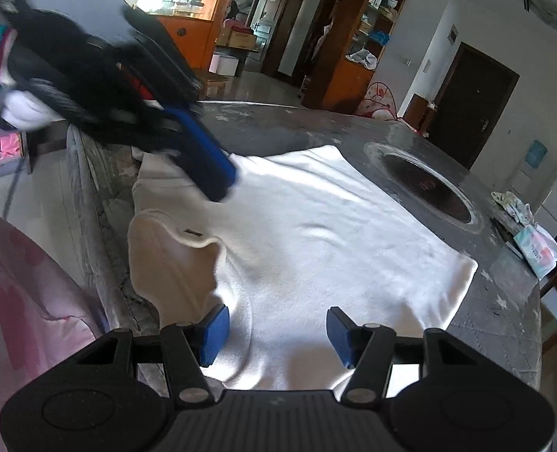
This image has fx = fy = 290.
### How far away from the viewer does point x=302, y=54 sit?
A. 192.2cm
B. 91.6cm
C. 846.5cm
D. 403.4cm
D. 403.4cm

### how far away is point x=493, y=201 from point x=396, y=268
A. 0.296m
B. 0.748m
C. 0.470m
B. 0.748m

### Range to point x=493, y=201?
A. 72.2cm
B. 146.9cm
A. 72.2cm

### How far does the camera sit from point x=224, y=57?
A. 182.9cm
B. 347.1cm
B. 347.1cm

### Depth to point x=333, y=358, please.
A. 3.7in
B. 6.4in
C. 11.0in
B. 6.4in

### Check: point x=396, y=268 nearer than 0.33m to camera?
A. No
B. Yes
B. Yes

